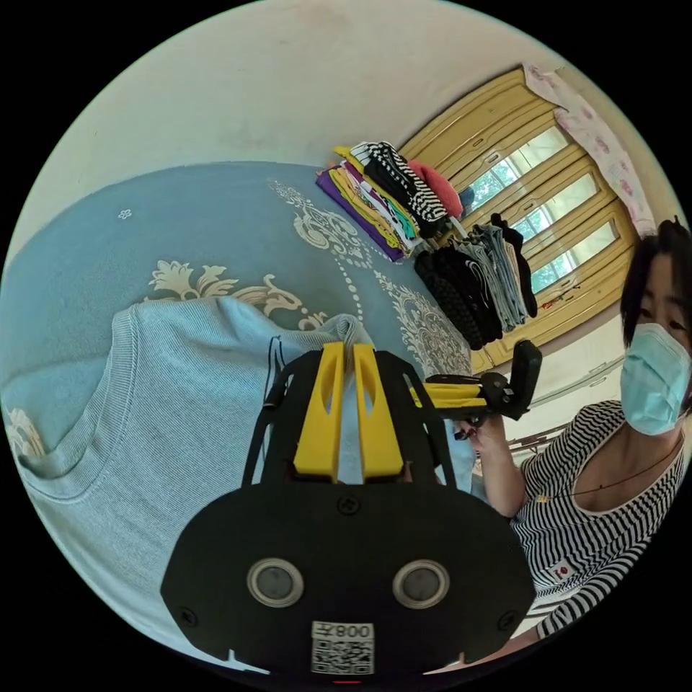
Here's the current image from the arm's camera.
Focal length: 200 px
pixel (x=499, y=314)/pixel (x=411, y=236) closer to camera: Pixel (x=411, y=236)
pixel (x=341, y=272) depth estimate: 376 millimeters
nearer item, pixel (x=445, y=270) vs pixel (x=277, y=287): Pixel (x=277, y=287)
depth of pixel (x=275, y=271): 270 millimeters
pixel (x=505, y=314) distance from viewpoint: 605 millimeters
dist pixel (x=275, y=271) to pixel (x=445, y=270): 587 millimeters
